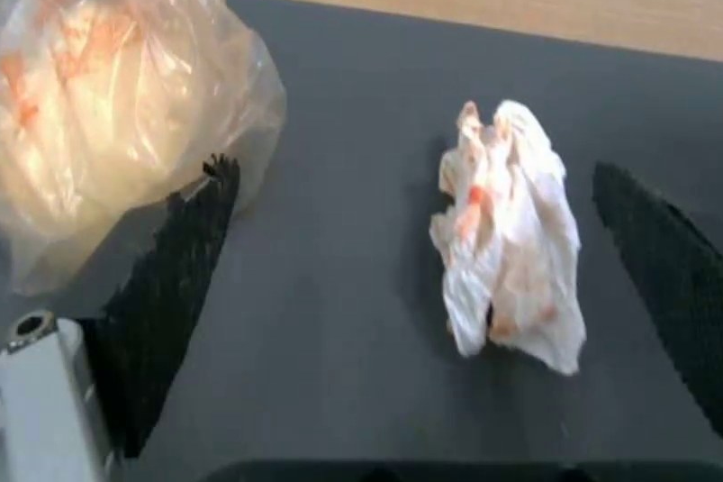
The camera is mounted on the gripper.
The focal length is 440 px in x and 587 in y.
check: width of the crumpled tissue < 30 mm?
(A) Yes
(B) No
-> B
